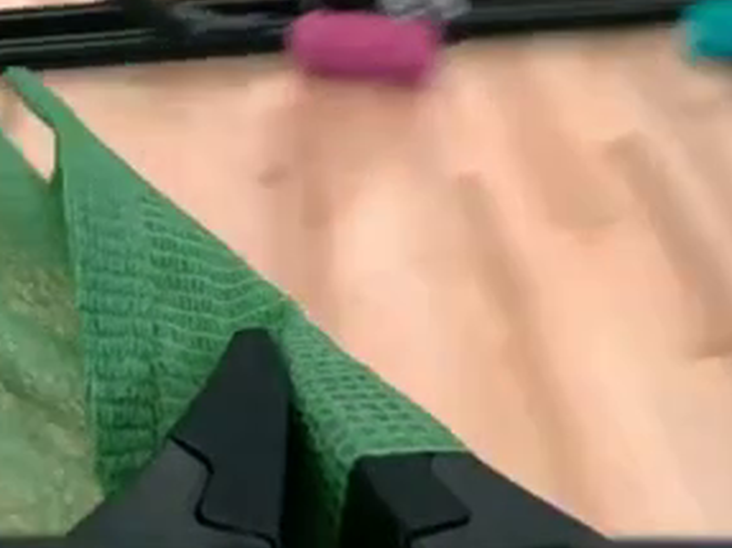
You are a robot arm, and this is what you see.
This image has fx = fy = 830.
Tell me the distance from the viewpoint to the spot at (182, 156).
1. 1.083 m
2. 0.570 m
2
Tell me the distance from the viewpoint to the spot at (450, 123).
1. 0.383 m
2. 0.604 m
2
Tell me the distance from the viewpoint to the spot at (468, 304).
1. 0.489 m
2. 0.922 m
1
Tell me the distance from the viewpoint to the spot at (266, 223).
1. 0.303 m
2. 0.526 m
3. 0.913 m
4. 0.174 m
2
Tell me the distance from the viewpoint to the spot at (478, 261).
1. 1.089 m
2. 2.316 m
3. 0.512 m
3
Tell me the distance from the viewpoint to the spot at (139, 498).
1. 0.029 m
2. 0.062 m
2
